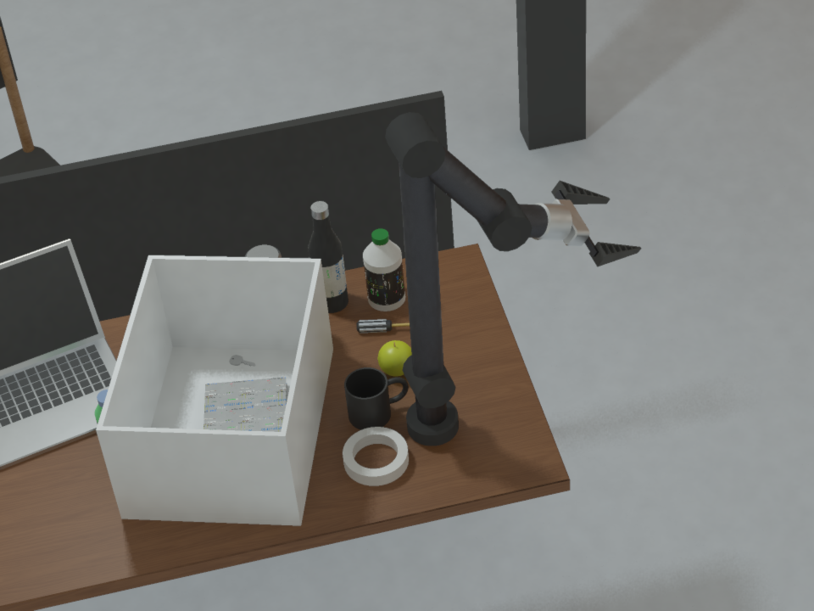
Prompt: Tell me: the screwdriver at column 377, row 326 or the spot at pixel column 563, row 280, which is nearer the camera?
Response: The screwdriver at column 377, row 326

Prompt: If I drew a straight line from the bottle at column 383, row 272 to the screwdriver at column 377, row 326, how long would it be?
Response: Roughly 10 centimetres

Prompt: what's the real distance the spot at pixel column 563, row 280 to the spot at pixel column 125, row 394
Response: Roughly 190 centimetres

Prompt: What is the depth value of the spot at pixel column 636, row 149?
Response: Roughly 491 centimetres

